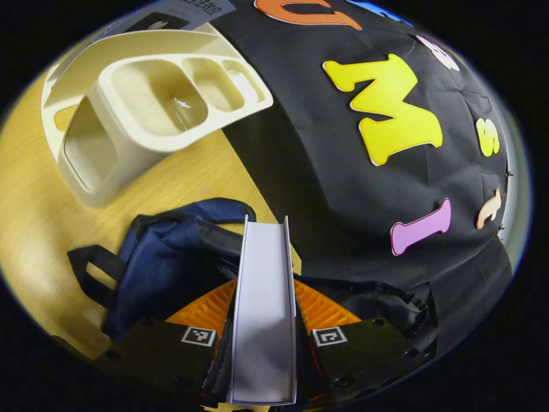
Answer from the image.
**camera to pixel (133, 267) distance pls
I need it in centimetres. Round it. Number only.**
13

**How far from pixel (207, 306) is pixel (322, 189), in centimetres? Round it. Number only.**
45

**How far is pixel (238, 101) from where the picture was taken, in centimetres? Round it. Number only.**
20

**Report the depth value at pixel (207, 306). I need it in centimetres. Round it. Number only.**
9

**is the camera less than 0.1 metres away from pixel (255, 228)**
No

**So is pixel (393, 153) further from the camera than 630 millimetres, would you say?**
No

